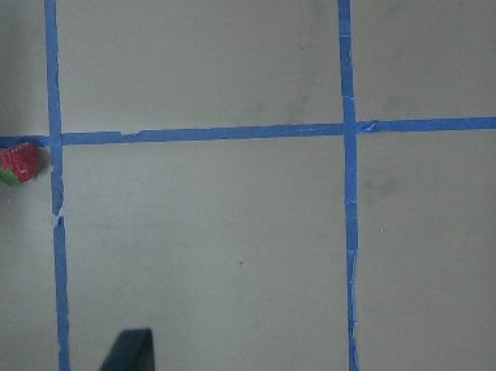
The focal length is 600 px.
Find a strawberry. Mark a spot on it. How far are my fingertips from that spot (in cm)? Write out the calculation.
Where the fingertips would meet: pixel (333, 340), depth: about 16.0 cm
Strawberry: pixel (16, 163), depth: about 47.2 cm
Ahead = object depth - fingertip depth = 47.2 - 16.0 = 31.2 cm
Right of the fingertips: about -22.5 cm
Down from the fingertips: about -2.6 cm
Straight-line distance = sqrt(ahead^2 + right^2 + down^2) = sqrt(31.2^2 + (-22.5)^2 + (-2.6)^2) = 38.6 cm
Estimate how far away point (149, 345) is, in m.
0.14
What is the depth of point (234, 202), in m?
0.50
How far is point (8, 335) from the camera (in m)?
0.50
